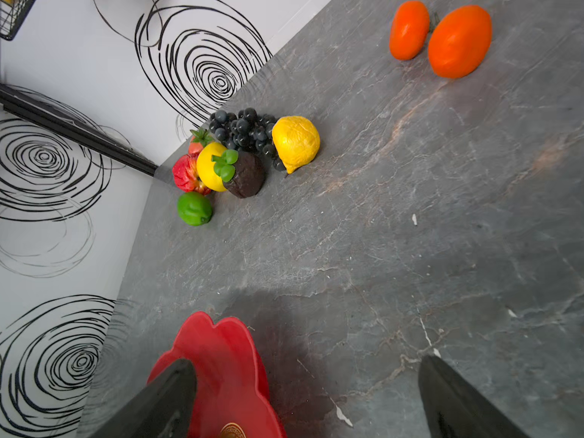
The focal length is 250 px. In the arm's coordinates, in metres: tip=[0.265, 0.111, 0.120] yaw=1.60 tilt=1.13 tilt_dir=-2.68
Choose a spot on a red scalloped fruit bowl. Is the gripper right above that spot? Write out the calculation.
Red scalloped fruit bowl: at (232, 394)
Going straight down, the gripper lands at: (414, 369)
Offset right in the picture ≈ -0.198 m
Offset up in the picture ≈ -0.021 m
Picture right, in the arm's axes = (cos(yaw), sin(yaw)) = (cos(1.60), sin(1.60)) = (-0.029, 1.000)
Picture up, in the arm's axes = (-sin(yaw), cos(yaw)) = (-1.000, -0.029)
Move = offset right · picture right + offset up · picture up = -0.198 · (-0.029, 1.000) + (-0.021) · (-1.000, -0.029) = (0.027, -0.197) m
New position = tip + move = (0.265, 0.111) + (0.027, -0.197) = (0.292, -0.086) m
Length of the move = √(0.027² + (-0.197)²) = 0.199 m
Lined up (within 0.02 m)? 0.199 ≥ 0.02, so no
